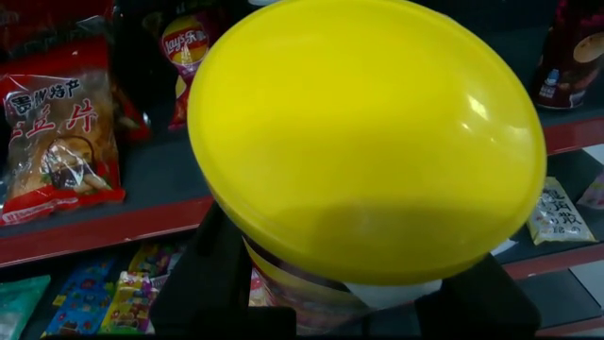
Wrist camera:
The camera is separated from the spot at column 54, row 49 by 0.48m.
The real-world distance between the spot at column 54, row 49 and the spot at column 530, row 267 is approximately 1.03m.
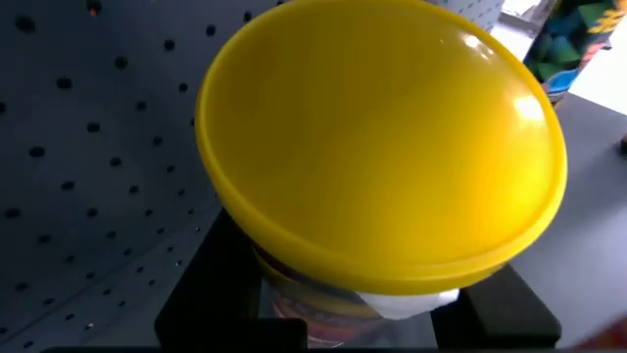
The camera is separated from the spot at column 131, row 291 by 0.26m.
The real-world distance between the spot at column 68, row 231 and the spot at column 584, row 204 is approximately 0.45m.
